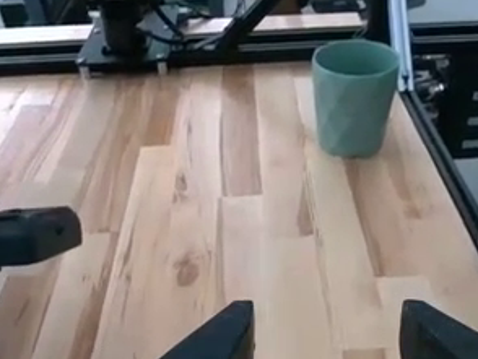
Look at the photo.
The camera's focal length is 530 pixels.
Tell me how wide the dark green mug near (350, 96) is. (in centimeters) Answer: 7.9 centimeters
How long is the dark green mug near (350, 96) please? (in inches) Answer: 4.9 inches
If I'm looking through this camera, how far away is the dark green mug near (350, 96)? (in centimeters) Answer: 51.7 centimeters
